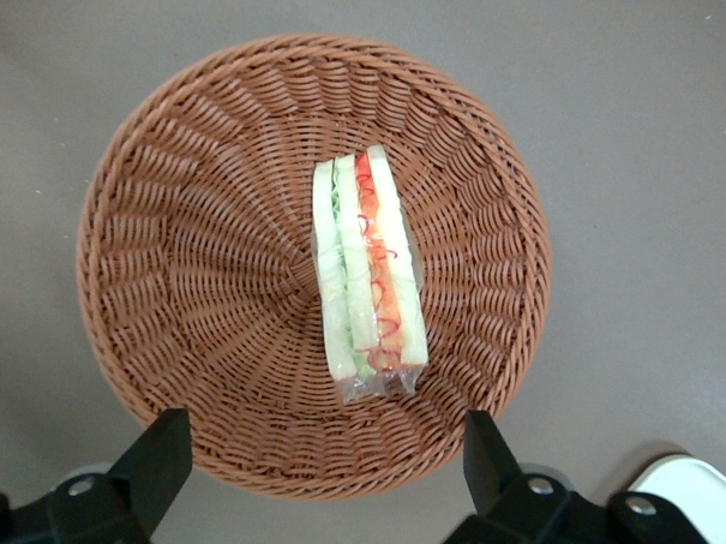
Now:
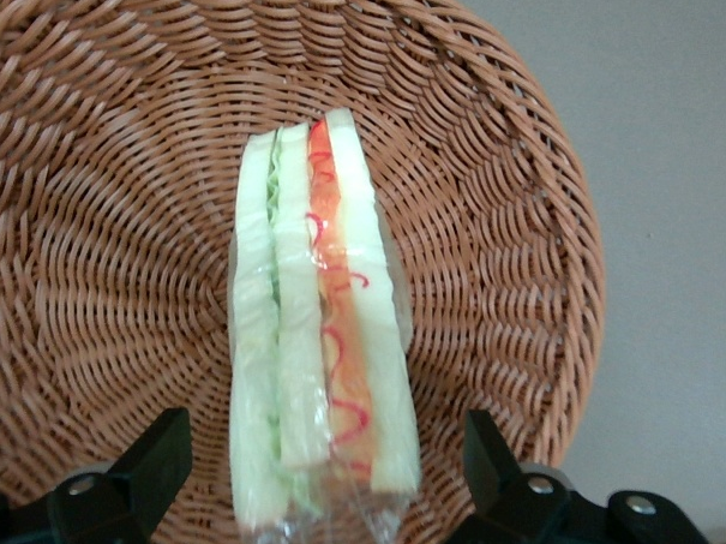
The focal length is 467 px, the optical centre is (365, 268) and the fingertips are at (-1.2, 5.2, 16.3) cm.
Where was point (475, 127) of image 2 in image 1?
[465, 156]
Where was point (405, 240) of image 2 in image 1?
[419, 231]
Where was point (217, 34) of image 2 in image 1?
[294, 97]
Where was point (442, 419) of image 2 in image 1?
[446, 357]
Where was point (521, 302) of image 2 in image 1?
[498, 271]
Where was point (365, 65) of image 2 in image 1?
[391, 115]
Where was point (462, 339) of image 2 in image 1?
[460, 300]
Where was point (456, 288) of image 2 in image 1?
[455, 264]
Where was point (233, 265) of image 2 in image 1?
[317, 247]
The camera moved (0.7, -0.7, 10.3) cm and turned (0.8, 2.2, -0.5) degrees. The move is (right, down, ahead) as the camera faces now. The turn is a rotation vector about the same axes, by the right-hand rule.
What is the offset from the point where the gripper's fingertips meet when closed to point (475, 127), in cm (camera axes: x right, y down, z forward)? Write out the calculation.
In image 1: (465, 156)
Lens distortion: small
With the camera's turn undone = (465, 156) rotated by (-0.8, -2.2, 0.5) degrees = (447, 164)
Shift in y = 164 - 127 = 37 px
Pixels from centre = 164 - 268 = -104 px
Depth = (focal length × move down - pixels from centre × move ahead) / shift = (467 × (-0.7) - (-104) × 10.3) / 37 = (-326.9 - (-1071.2)) / 37 = 744.3 / 37 = 20.1 cm
Right of the camera = (x - centre x) × depth / focal length = (475 - 365) × 20.1 / 467 = 4.7 cm
Down from the camera = (y - centre y) × depth / focal length = (127 - 268) × 20.1 / 467 = -6.1 cm
From the fingertips = (right, down, depth) - fingertips = (4.7, -6.1, 20.1) - (-1.2, 5.2, 16.3) = (5.9, -11.3, 3.8) cm
Would the fingertips close on that exact spot? no
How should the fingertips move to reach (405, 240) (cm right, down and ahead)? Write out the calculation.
In image 1: (419, 231)
Lens distortion: small
With the camera's turn undone = (419, 231) rotated by (-0.8, -2.2, 0.5) degrees = (401, 238)
Shift in x = 401 - 405 = -4 px, too small to triangulate
Depth by eye ≈ 21.8 cm
Right of the camera = (x - centre x) × depth / focal length = (405 - 365) × 21.8 / 467 = 1.9 cm
Down from the camera = (y - centre y) × depth / focal length = (240 - 268) × 21.8 / 467 = -1.3 cm
From the fingertips = (right, down, depth) - fingertips = (1.9, -1.3, 21.8) - (-1.2, 5.2, 16.3) = (3.1, -6.5, 5.5) cm
Would the fingertips close on that exact spot? no
